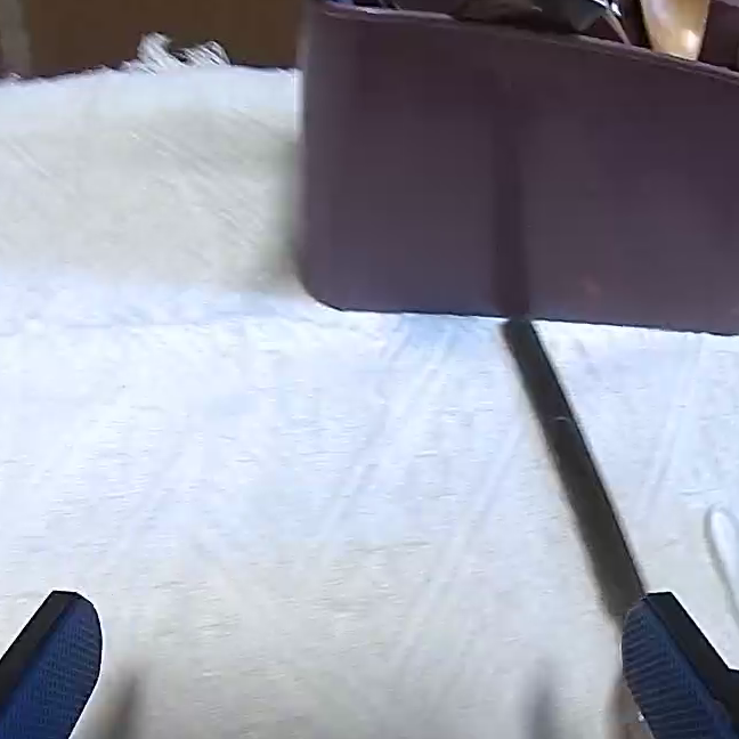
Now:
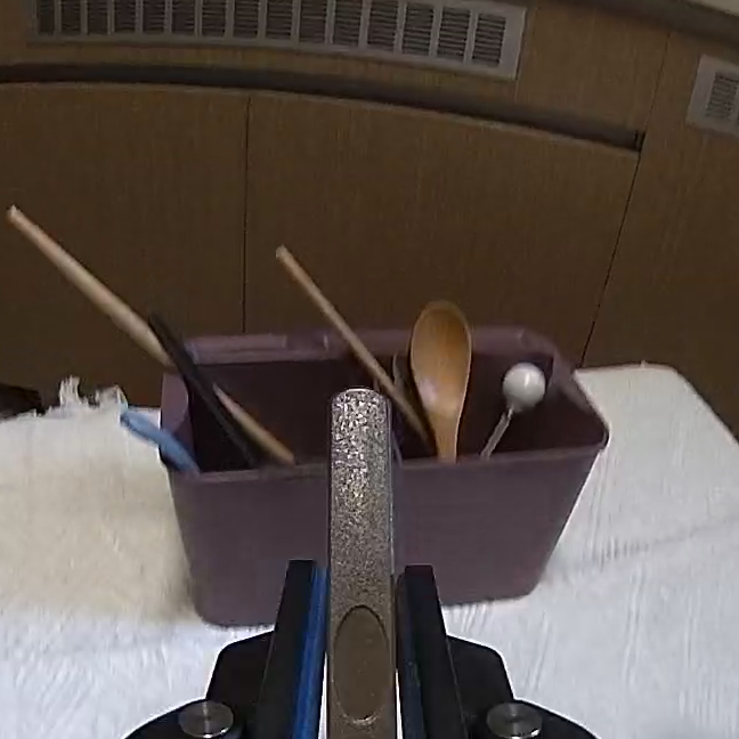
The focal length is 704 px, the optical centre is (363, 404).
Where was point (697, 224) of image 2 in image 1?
out of view
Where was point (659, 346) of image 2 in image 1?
out of view
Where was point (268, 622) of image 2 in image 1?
[405, 312]
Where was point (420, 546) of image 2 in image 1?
[636, 211]
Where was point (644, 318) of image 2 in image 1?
out of view
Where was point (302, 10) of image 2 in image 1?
out of view
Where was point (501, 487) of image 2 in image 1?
out of view
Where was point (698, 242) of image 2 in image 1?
out of view
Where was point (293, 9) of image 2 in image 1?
out of view
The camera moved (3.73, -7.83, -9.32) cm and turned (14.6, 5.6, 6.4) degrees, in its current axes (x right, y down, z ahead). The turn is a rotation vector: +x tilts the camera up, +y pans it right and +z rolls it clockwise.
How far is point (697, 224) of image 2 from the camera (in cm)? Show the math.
In image 1: out of view, so can't triangulate
Depth by eye ≈ 73.4 cm
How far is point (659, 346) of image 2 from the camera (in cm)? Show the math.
In image 1: out of view, so can't triangulate
Depth by eye ≈ 84.1 cm
